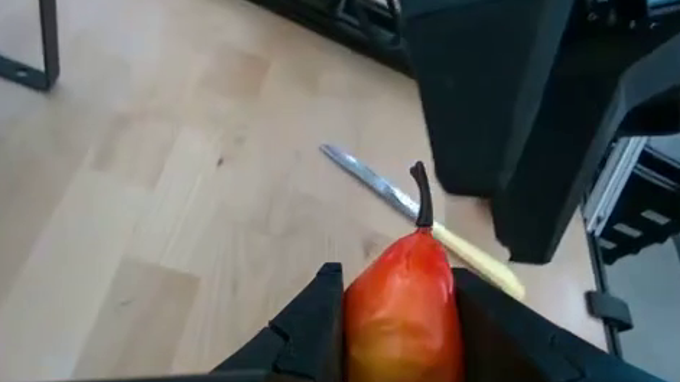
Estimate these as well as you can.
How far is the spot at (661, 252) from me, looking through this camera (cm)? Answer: 209
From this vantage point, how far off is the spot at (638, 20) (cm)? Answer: 14
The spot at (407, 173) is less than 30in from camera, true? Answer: Yes
